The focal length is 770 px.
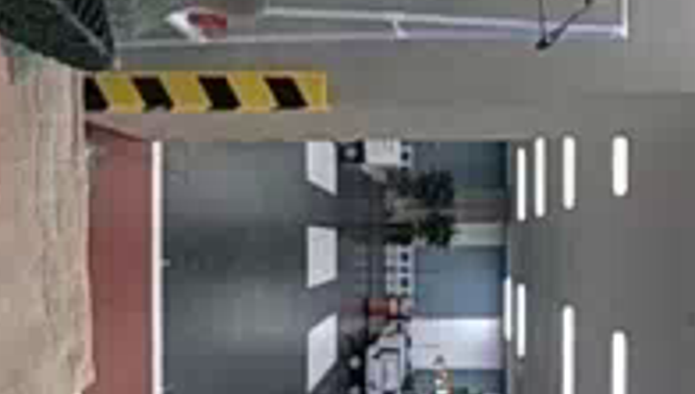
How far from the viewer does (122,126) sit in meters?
2.659

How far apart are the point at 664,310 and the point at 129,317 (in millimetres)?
3714

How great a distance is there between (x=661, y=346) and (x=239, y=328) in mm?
2888

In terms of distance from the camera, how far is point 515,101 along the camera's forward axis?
213.7cm

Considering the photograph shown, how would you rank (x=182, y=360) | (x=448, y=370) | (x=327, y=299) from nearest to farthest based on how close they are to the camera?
1. (x=182, y=360)
2. (x=327, y=299)
3. (x=448, y=370)

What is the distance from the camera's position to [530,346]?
8949 millimetres

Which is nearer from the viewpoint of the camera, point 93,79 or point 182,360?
point 93,79

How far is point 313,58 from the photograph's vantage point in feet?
7.056

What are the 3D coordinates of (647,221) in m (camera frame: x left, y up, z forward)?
(-2.222, -0.183, 5.527)

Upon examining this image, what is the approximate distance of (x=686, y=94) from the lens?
6.701 feet

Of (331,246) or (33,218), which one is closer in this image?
(33,218)

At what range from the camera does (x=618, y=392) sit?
624.5 cm

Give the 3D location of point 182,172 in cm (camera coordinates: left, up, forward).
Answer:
(73.2, 10.6, 354.4)

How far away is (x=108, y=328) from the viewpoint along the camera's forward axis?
2715 mm

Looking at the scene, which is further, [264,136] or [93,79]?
[264,136]

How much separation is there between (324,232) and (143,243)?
15.297ft

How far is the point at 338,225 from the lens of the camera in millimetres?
8821

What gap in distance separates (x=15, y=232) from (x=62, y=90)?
0.406ft

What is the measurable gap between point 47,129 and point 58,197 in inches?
2.02

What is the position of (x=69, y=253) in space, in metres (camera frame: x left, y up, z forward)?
(0.217, -0.046, 0.620)

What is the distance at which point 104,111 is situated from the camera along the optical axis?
226.6 cm

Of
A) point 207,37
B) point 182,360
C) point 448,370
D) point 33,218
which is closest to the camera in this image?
point 33,218

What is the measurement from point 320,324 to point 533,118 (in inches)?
208.07
